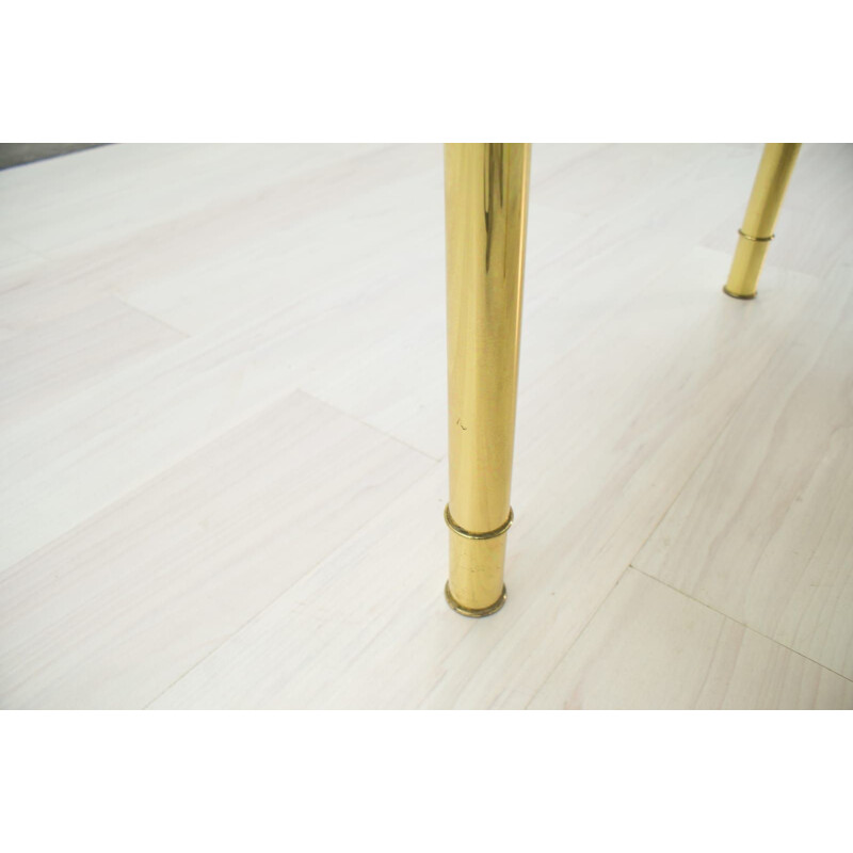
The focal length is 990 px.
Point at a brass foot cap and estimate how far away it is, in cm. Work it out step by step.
Pixel: (469, 610)
Edges: (447, 601), (501, 607)
Span in the image = √((501 - 447)² + (607 - 601)²) = 54 px
Actual span ≈ 2.5 cm
Distance = focal length × actual span / span in the image = 990 × 2.5 / 54 = 45.8 cm
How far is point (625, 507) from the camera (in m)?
0.511
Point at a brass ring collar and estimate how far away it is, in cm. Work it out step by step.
Pixel: (478, 535)
Edges: (445, 522), (508, 529)
Span in the image = √((508 - 445)² + (529 - 522)²) = 63 px
Actual span ≈ 2.7 cm
Distance = focal length × actual span / span in the image = 990 × 2.7 / 63 = 42.4 cm
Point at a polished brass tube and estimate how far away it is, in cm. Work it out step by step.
Pixel: (483, 360)
Edges: (477, 613), (486, 143)
Span in the image = √((486 - 477)² + (613 - 143)²) = 470 px
Actual span ≈ 17.4 cm
Distance = focal length × actual span / span in the image = 990 × 17.4 / 470 = 36.7 cm
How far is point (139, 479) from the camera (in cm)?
53.0
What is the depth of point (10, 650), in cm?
44.6
